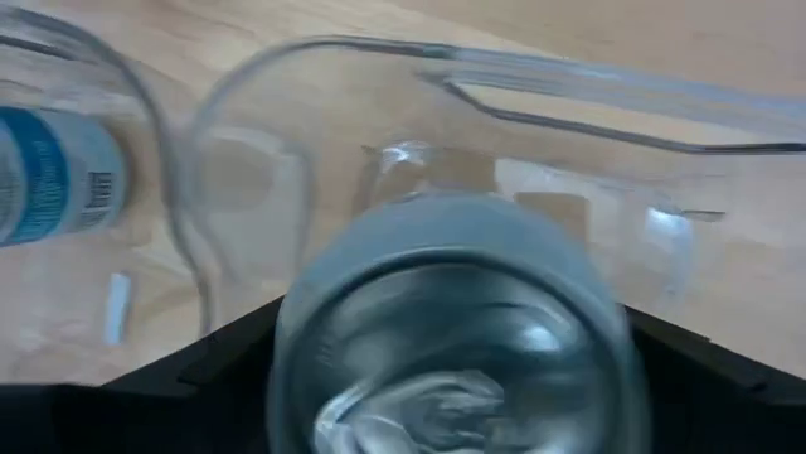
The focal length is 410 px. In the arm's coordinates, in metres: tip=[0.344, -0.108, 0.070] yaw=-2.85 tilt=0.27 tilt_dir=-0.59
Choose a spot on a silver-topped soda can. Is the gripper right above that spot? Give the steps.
Silver-topped soda can: at (451, 334)
Spot straight below the gripper: (444, 298)
Error right in the picture ≈ 0.004 m
Error up in the picture ≈ 0.007 m (as if seen from straight overhead; perspective puts the point's pixel below the landing spot)
Picture right, in the arm's axes = (cos(yaw), sin(yaw)) = (cos(-2.85), sin(-2.85)) = (-0.958, -0.287)
Picture up, in the arm's axes = (-sin(yaw), cos(yaw)) = (0.287, -0.958)
Move = error right * picture right + error up * picture up = 0.004 * (-0.958, -0.287) + 0.007 * (0.287, -0.958) = (-0.002, -0.008) m
Target = tip + move = (0.344, -0.108) + (-0.002, -0.008) = (0.342, -0.116) m
Distance to move = sqrt((-0.002)^2 + (-0.008)^2) = 0.008 m
Lined up (within 0.02 m)? 0.008 < 0.02, so yes
